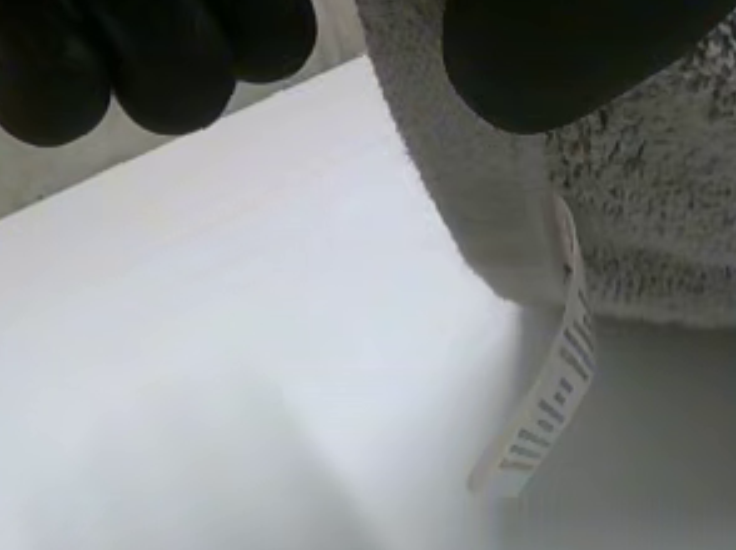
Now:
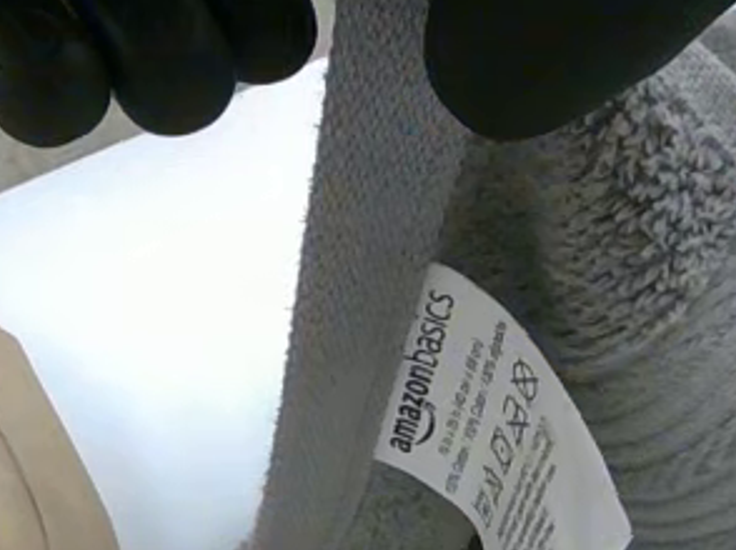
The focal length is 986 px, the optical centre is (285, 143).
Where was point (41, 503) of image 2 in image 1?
out of view
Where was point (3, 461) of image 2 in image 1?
out of view
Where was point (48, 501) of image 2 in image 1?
out of view
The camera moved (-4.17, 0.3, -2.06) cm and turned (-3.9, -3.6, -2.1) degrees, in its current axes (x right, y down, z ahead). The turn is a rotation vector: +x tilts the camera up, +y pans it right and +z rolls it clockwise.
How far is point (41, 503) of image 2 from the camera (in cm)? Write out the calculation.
Same point in image 1: out of view, so can't triangulate
Depth ≈ 27.5 cm
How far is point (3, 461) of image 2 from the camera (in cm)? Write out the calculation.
Same point in image 1: out of view, so can't triangulate
Depth ≈ 28.9 cm
